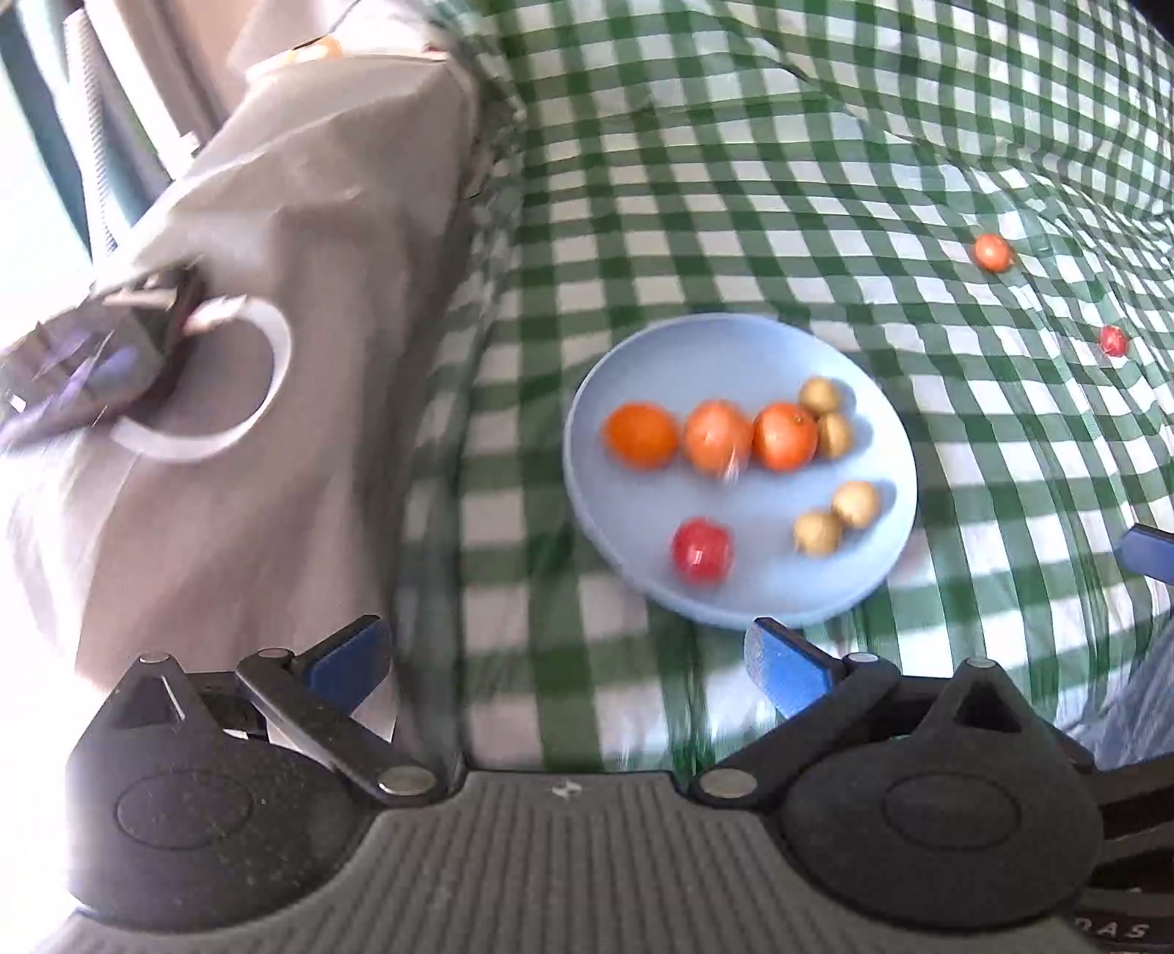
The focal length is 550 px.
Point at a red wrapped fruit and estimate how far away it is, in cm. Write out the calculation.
Pixel: (702, 550)
Opposite edges: (702, 517), (702, 585)
Size in the image = 585 - 517 = 68 px
True size ~ 3.2 cm
Distance = focal length * true size / size in the image = 550 * 3.2 / 68 = 25.9 cm
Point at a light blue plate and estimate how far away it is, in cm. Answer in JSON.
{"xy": [741, 588], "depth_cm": 25.4}
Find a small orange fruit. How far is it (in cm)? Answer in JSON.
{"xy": [992, 251], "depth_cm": 35.7}
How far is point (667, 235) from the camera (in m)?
0.405
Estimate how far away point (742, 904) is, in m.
0.040
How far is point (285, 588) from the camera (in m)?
0.180
